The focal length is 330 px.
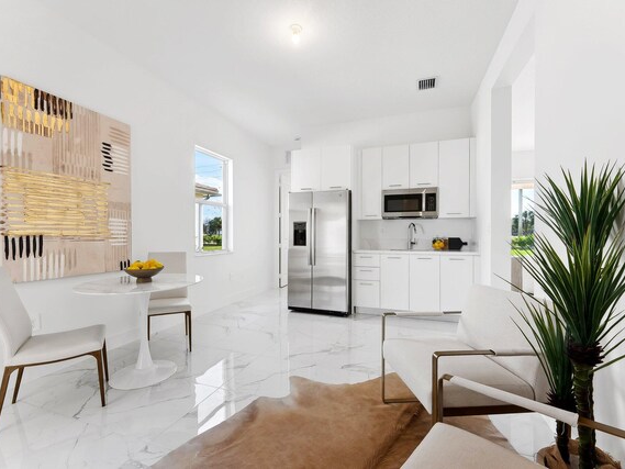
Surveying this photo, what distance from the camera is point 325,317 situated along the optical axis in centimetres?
462

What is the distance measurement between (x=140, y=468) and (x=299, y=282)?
3385 millimetres

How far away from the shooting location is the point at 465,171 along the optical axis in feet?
14.7

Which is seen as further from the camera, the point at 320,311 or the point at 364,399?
the point at 320,311

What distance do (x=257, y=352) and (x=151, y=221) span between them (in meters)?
1.93

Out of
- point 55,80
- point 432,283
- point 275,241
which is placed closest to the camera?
point 55,80

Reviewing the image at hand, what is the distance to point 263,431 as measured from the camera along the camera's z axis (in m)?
1.93

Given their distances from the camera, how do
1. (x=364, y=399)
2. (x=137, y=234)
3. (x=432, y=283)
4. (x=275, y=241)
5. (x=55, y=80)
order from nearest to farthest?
(x=364, y=399), (x=55, y=80), (x=137, y=234), (x=432, y=283), (x=275, y=241)

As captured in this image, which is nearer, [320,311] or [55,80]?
[55,80]

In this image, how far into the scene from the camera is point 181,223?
167 inches

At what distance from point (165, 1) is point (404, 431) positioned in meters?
3.55

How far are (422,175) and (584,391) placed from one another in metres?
3.84

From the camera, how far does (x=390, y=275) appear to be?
4.60 metres

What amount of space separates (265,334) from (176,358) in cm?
104

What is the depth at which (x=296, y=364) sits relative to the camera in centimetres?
293

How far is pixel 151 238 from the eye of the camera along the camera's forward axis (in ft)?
12.3

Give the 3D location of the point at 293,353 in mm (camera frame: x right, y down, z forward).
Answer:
(-182, 1152, 3194)

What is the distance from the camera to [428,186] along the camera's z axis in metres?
4.67

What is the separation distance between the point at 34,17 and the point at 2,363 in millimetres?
2689

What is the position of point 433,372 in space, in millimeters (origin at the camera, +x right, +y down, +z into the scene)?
(528, 605, 1442)

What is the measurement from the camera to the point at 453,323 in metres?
4.31

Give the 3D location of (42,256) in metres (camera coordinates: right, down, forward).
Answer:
(-2.17, 0.18, 2.62)

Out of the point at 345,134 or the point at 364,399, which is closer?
the point at 364,399
